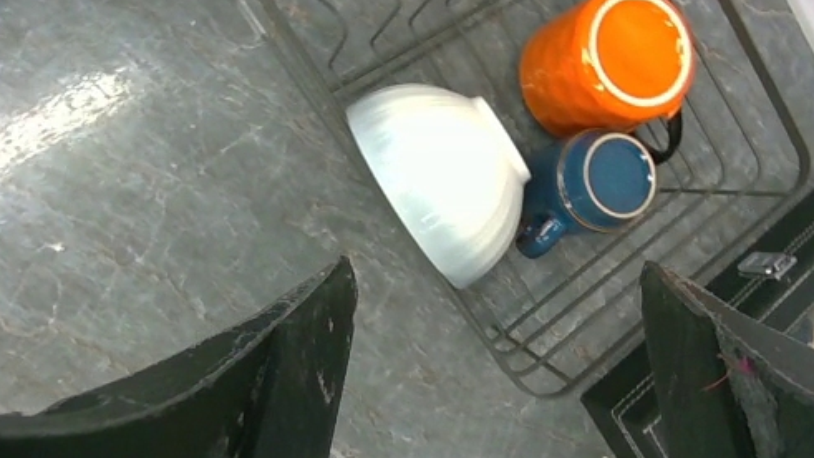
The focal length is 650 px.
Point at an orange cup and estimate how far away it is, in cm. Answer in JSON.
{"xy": [614, 62], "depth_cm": 37.9}
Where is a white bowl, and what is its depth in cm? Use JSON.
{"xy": [448, 168], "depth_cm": 31.3}
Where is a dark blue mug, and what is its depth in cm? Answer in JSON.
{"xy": [592, 185], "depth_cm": 37.2}
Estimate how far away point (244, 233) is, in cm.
39.3
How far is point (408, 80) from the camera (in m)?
0.439
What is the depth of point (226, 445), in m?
0.080
